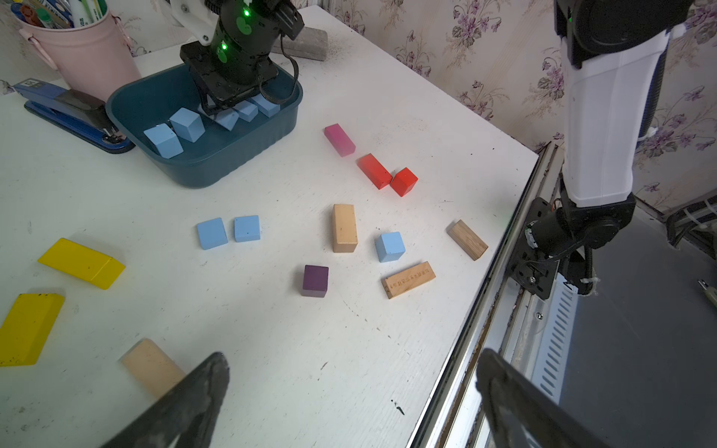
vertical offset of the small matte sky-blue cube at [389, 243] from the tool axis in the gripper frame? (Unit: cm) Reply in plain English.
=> In the end effector's frame, the vertical correction needed to align with the small matte sky-blue cube at [389, 243] is 9.7cm down.
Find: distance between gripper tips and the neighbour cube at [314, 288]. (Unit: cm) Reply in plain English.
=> The separation between the fingertips and the neighbour cube at [314, 288] measures 21.2cm.
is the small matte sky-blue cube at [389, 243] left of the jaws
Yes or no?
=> no
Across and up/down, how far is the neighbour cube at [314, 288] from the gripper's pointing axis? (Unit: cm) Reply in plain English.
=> Aligning the claw with the neighbour cube at [314, 288] in the tool frame takes 4.7cm left and 11.5cm down.
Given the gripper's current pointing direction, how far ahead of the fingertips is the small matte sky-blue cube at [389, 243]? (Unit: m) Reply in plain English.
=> The approach depth from the fingertips to the small matte sky-blue cube at [389, 243] is about 0.236m.
